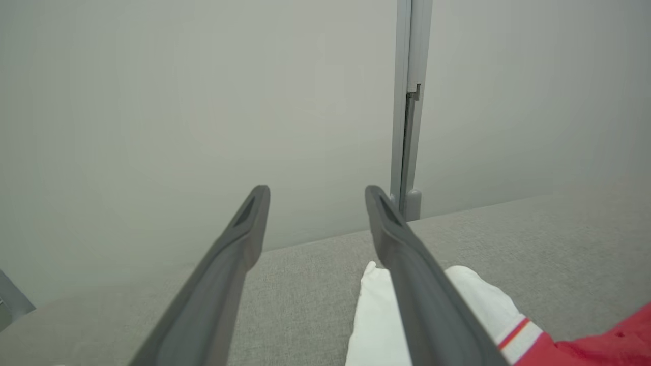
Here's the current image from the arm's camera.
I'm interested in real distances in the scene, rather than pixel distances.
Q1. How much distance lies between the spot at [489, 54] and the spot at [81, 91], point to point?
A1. 0.798 meters

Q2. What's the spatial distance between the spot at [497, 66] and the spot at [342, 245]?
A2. 0.527 meters

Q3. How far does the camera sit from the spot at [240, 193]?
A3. 0.558 meters

